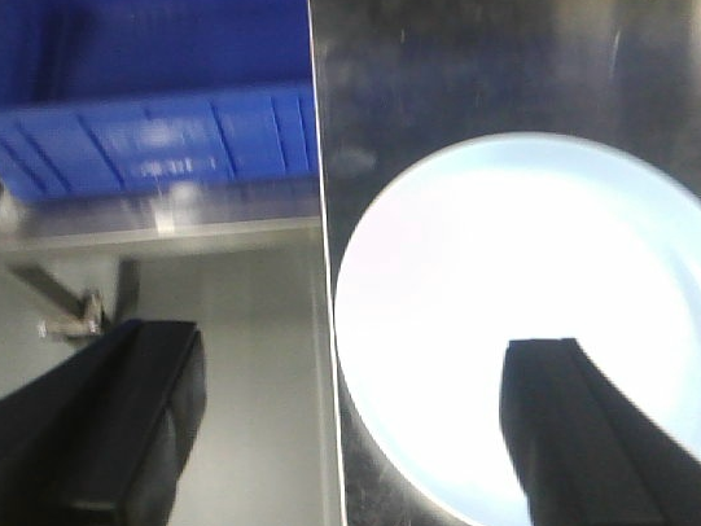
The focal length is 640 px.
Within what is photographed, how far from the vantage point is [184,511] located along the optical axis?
108.4 centimetres

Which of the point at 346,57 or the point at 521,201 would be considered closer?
the point at 521,201

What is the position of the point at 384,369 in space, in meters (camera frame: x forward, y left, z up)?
(0.285, -0.015, -0.047)

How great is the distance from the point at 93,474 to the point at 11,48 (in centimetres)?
93.4

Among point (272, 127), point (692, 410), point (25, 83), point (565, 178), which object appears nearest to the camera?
point (692, 410)

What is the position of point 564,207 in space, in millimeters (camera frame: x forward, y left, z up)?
(321, -108, 28)

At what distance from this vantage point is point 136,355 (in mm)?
104

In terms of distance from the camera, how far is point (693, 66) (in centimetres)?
36.0

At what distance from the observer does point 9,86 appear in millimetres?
832

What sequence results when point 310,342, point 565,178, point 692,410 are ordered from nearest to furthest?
1. point 692,410
2. point 565,178
3. point 310,342

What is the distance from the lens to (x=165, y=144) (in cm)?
72.5

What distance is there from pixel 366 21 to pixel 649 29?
16.9cm

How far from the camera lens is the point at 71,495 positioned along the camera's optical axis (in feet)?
0.259

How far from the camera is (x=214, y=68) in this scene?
2.962 ft

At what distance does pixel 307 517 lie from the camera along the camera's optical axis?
3.617ft

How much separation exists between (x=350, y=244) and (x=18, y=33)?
2.639 feet

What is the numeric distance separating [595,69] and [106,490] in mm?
355

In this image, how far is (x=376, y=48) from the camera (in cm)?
36.9

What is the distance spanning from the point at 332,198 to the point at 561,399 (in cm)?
23.9

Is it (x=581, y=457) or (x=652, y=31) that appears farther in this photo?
(x=652, y=31)

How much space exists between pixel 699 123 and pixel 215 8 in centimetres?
79.3

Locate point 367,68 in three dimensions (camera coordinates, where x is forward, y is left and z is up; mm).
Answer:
(363, -10, 114)

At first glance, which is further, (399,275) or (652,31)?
(652,31)
